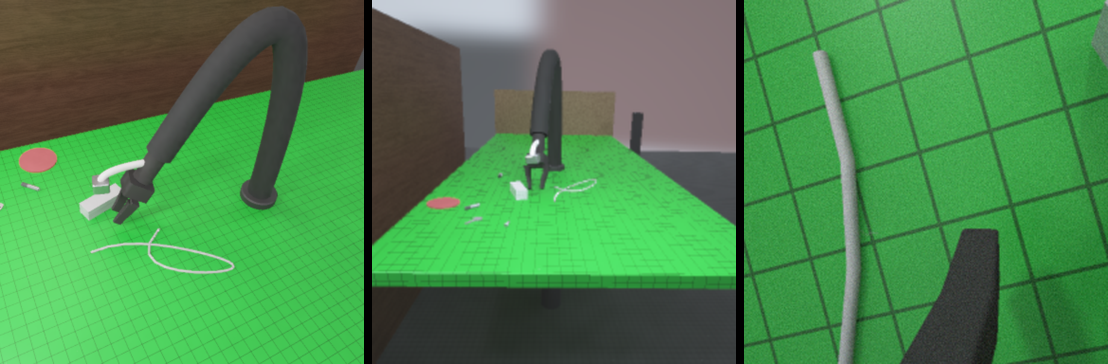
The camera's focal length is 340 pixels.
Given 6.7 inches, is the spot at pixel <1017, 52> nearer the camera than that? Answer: yes
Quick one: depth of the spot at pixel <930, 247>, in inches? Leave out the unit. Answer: 4.4
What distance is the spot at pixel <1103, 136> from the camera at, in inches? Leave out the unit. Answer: 3.5
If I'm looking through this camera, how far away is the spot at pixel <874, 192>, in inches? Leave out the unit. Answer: 4.7
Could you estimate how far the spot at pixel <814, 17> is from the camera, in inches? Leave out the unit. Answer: 4.7
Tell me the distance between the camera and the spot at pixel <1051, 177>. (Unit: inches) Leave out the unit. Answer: 3.8
